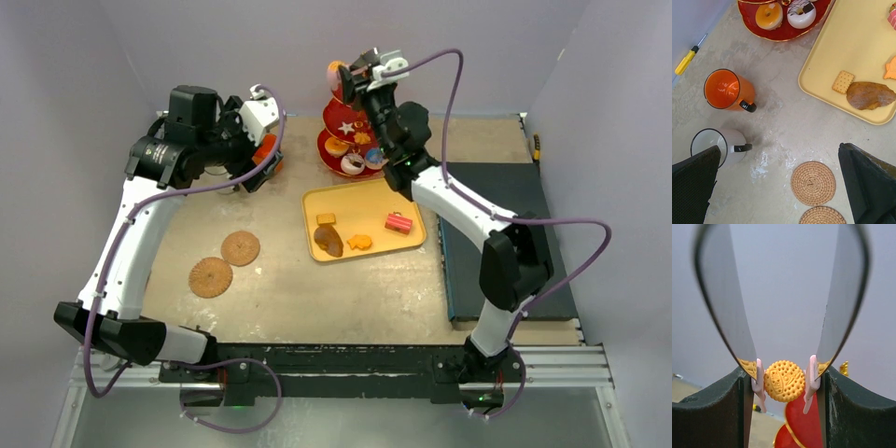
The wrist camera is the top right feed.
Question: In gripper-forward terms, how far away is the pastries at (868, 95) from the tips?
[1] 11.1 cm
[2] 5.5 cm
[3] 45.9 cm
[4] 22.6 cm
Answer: 4

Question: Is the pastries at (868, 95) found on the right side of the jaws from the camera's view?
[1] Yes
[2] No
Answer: 1

